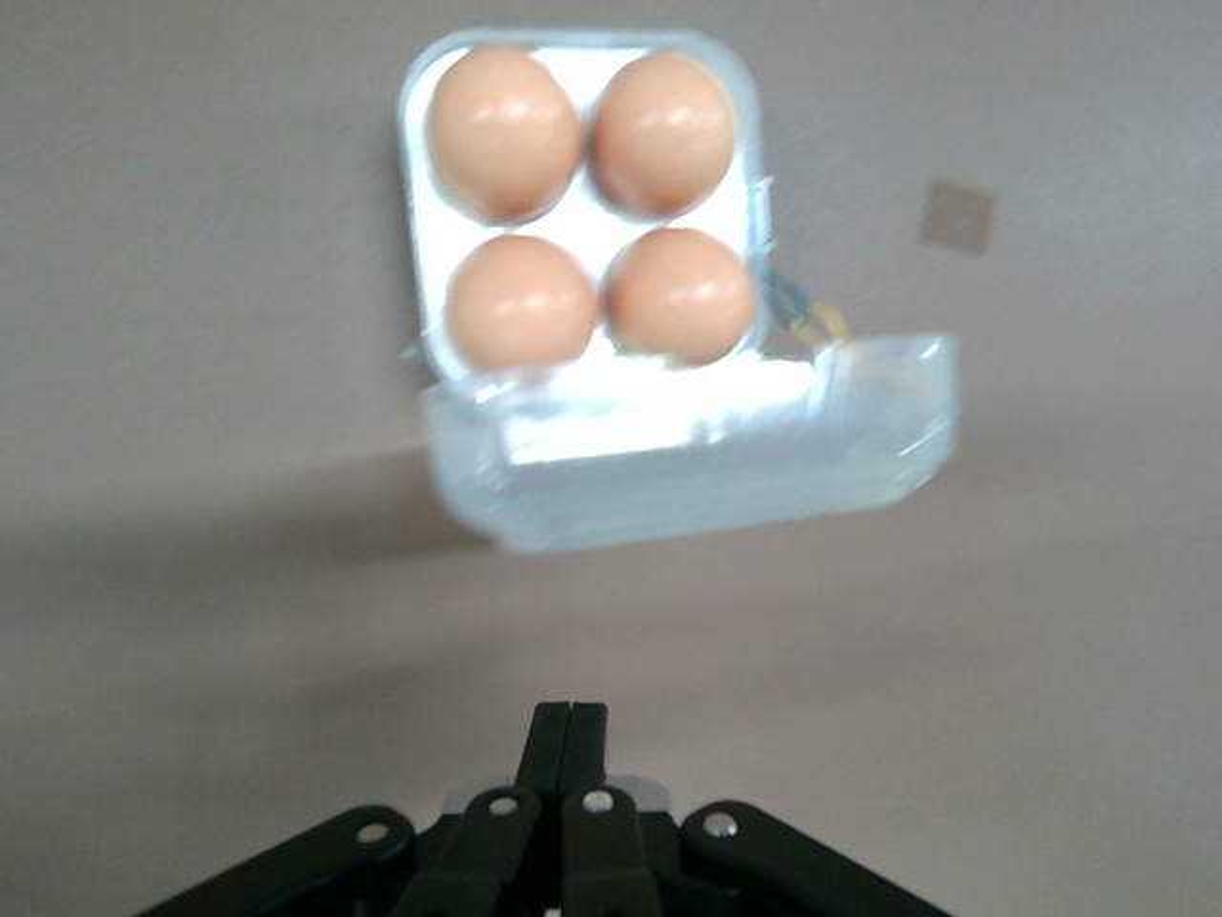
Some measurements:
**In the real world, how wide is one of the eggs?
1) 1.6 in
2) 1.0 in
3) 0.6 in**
1) 1.6 in

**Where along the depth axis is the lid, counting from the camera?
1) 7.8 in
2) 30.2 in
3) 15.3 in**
1) 7.8 in

